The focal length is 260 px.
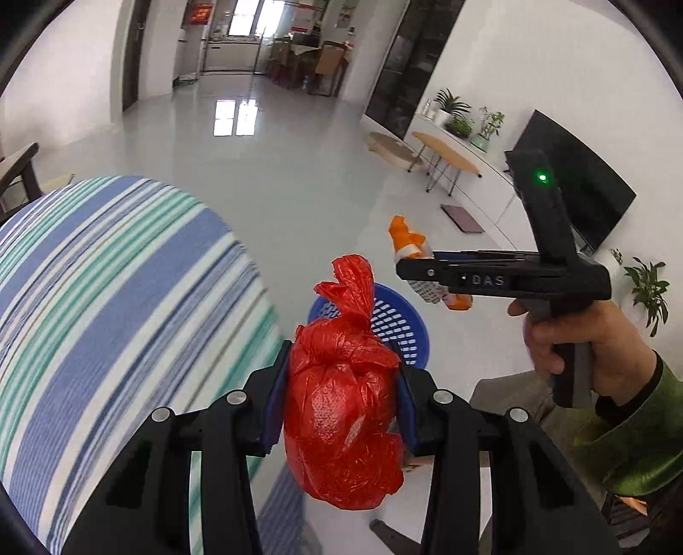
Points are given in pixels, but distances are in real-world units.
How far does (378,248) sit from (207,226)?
0.891m

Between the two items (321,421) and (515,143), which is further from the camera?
(515,143)

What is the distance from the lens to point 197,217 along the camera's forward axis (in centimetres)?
27.0

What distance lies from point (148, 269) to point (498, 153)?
7.111 ft

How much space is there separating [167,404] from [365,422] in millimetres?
149

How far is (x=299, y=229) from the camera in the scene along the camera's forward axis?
3.396ft

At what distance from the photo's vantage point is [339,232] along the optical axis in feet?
3.582

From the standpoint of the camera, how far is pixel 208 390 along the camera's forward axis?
162 mm

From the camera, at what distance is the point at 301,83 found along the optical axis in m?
3.101

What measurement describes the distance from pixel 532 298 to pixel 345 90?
4262mm

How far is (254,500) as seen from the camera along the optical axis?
0.121m

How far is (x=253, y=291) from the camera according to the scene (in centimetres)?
22.9

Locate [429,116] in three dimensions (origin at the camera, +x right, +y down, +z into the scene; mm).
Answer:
(772, -1479, 1844)

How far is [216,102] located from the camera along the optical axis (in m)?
2.080

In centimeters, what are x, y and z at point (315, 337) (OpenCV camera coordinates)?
(-1.1, 2.3, 11.3)

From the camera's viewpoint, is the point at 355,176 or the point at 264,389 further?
the point at 355,176

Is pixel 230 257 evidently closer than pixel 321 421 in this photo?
No

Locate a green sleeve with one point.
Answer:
[632,431]
